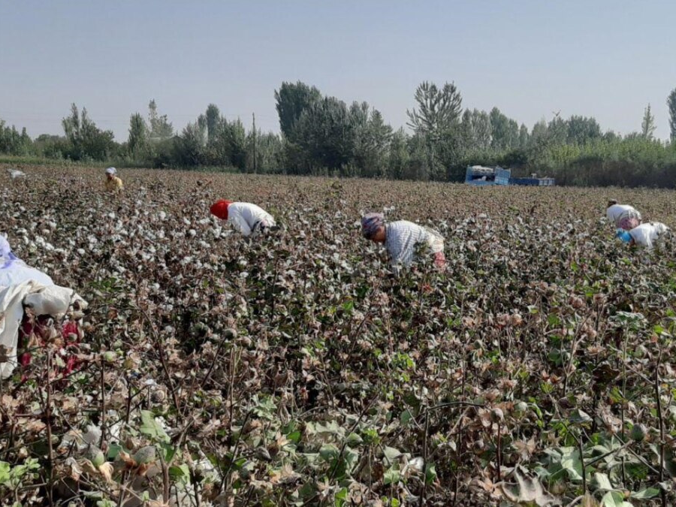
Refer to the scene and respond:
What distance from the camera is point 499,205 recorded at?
15.0 meters

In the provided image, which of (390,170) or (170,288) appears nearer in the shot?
(170,288)

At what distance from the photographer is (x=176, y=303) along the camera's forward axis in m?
4.50

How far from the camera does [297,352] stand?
9.97ft

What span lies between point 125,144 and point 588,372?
198 feet

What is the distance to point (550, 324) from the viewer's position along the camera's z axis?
3.20 metres

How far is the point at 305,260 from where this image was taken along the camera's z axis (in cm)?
466

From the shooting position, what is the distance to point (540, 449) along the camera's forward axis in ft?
6.44

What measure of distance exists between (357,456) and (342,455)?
0.07m

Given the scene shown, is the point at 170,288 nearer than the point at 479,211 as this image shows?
Yes

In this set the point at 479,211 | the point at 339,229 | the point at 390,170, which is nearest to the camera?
the point at 339,229

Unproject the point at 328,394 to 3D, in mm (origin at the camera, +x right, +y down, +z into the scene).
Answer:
(-39, 601, 2695)

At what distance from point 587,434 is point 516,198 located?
56.0ft

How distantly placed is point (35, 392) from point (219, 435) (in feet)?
2.13

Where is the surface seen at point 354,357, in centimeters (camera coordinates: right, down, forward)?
(9, 54, 331)

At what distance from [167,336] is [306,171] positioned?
4201 centimetres

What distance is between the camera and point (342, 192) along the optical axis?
16256 millimetres

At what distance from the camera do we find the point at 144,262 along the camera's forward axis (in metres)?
4.66

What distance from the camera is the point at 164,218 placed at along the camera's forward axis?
7.30 meters

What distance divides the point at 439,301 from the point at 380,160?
39474mm

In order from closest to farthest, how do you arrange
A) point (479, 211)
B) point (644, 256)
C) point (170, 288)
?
point (170, 288)
point (644, 256)
point (479, 211)

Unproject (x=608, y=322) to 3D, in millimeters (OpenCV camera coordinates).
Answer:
(1414, 362, 3228)

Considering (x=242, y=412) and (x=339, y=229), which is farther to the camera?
(x=339, y=229)
